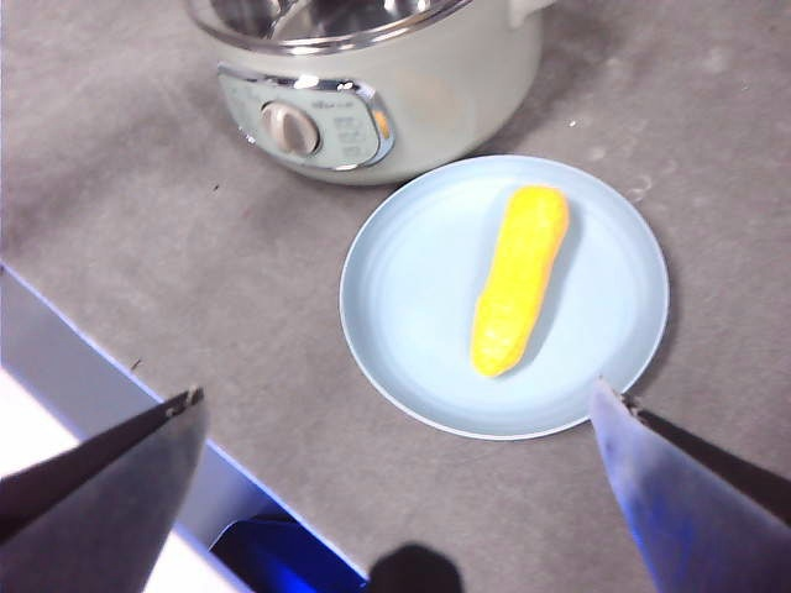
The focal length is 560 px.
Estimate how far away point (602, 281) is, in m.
0.354
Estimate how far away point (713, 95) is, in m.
0.410
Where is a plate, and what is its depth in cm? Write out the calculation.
Pixel: (408, 297)
Edges: (340, 297), (669, 297)
Span in the image = 669 - 340 = 329 px
Actual span ≈ 20.0 cm
Depth = focal length · actual span / span in the image = 560 · 20.0 / 329 = 34.0 cm
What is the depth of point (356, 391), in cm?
35.5
